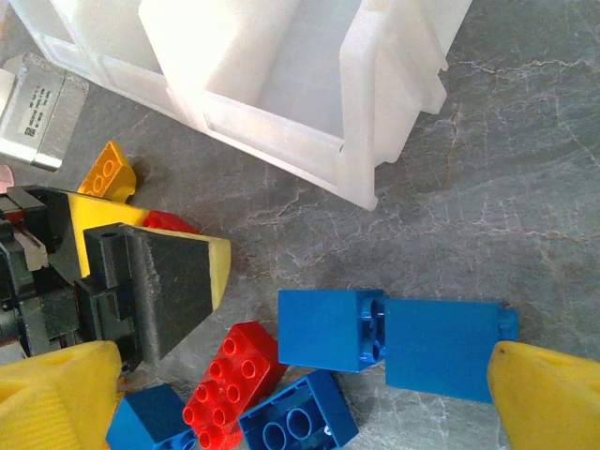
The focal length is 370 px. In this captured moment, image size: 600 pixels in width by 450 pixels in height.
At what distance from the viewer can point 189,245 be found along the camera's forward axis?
0.161m

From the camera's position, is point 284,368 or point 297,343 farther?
point 284,368

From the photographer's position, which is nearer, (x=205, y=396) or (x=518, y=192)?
(x=518, y=192)

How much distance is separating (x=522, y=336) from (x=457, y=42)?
131 mm

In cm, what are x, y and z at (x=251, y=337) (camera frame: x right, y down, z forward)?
(-2.7, 6.0, 19.1)

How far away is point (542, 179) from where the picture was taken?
0.144m

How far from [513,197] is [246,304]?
0.487 feet

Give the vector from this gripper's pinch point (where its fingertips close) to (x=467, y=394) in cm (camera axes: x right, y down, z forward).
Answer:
(5.3, 2.2, 2.6)

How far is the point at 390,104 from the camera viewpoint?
144mm

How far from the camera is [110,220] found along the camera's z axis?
0.232 meters

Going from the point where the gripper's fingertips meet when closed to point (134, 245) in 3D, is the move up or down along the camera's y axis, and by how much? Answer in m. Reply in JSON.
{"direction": "up", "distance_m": 0.026}

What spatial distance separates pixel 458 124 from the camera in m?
0.164

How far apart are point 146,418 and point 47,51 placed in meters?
0.326

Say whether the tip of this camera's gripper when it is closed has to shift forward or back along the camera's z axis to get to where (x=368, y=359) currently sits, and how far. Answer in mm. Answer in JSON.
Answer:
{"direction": "forward", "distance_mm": 51}

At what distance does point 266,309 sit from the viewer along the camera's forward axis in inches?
8.12

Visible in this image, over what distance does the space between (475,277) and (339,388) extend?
0.083 metres

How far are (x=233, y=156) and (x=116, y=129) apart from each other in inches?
5.91

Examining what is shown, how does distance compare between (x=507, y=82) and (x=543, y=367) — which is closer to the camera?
(x=543, y=367)

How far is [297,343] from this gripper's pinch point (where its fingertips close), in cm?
6.5

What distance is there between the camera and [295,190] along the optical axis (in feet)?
0.679

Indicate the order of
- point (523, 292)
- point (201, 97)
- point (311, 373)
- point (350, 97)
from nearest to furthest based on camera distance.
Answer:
point (350, 97) → point (523, 292) → point (311, 373) → point (201, 97)

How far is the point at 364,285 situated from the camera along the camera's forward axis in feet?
0.582

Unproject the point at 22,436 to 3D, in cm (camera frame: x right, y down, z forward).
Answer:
(-4.8, 3.7, 6.3)

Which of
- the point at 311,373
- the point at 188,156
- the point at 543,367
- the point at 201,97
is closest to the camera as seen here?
the point at 543,367

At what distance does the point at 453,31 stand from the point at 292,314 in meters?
0.148

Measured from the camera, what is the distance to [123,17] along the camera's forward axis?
261 mm

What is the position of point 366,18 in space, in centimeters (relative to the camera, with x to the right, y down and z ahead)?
(1.8, -5.9, 10.5)
